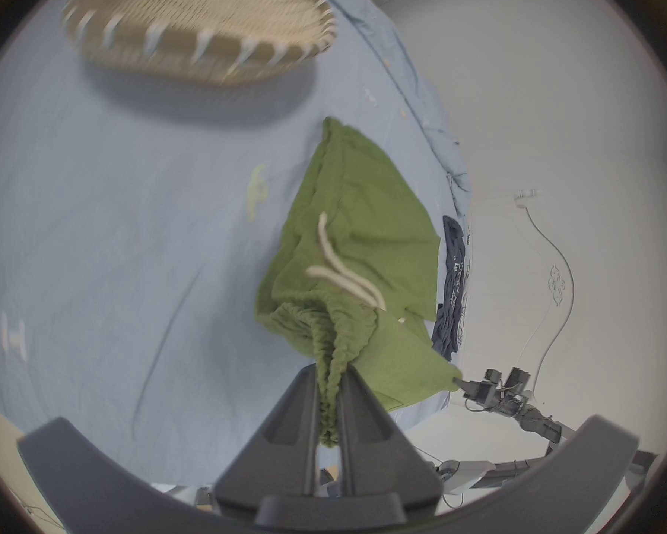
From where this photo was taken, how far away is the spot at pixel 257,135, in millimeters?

About 150 millimeters.

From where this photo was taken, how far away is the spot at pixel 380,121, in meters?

About 0.33 meters.

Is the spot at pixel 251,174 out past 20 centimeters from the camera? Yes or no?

No.

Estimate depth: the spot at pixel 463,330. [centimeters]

About 91 centimeters.

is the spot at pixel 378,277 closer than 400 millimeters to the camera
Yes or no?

Yes.

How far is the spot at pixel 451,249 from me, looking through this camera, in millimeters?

About 679 millimeters.

